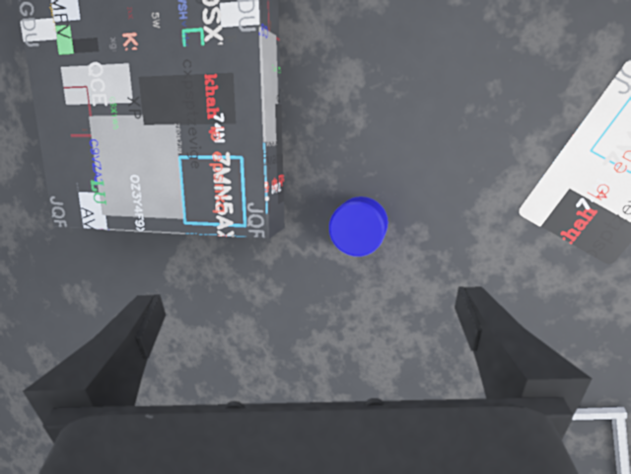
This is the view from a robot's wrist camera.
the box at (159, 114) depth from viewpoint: 23.9 cm
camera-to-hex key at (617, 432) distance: 24.1 cm
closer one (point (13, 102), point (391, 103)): point (391, 103)
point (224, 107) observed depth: 22.8 cm
